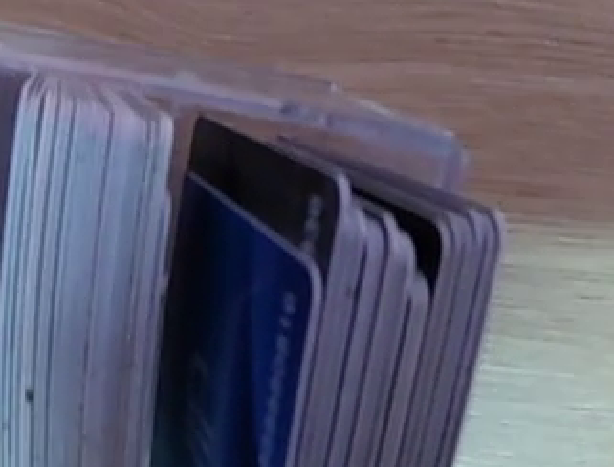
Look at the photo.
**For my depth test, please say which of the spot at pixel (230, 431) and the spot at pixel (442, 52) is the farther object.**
The spot at pixel (442, 52).

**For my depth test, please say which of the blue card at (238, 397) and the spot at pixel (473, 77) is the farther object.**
The spot at pixel (473, 77).

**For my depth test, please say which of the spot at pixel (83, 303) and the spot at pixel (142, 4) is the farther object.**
The spot at pixel (142, 4).

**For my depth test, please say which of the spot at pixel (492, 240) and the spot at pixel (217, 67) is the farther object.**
The spot at pixel (217, 67).

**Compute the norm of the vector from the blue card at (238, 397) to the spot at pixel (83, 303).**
My estimate is 2.1 cm.

